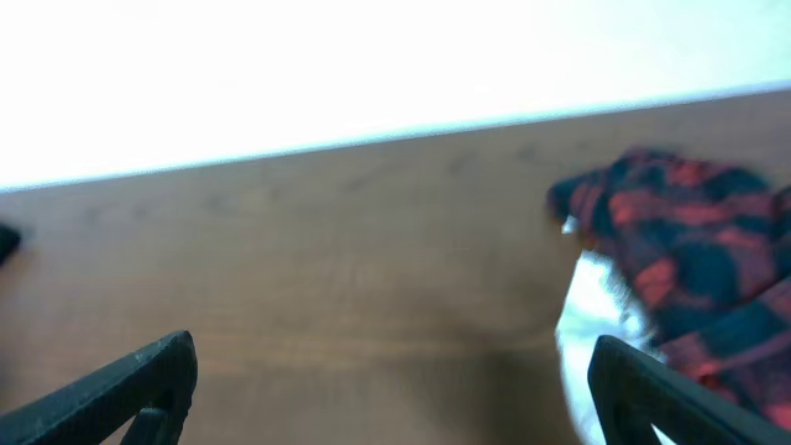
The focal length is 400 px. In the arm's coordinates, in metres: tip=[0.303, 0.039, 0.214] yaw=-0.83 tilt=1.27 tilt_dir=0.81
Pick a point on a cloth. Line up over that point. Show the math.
Cloth: pixel (685, 218)
Going straight down, the gripper lands: below the picture
Gap right in the picture ≈ 0.202 m
Gap up in the picture ≈ 0.189 m
Picture right, in the arm's axes = (cos(yaw), sin(yaw)) = (cos(-0.83), sin(-0.83)) = (0.675, -0.738)
Picture up, in the arm's axes = (-sin(yaw), cos(yaw)) = (0.738, 0.675)
Move = gap right * picture right + gap up * picture up = 0.202 * (0.675, -0.738) + 0.189 * (0.738, 0.675) = (0.276, -0.022) m
New position = tip + move = (0.303, 0.039) + (0.276, -0.022) = (0.579, 0.017) m
Distance to move = sqrt(0.276^2 + (-0.022)^2) = 0.277 m
Lined up already (within 0.02 m)? 0.277 >= 0.02, so no
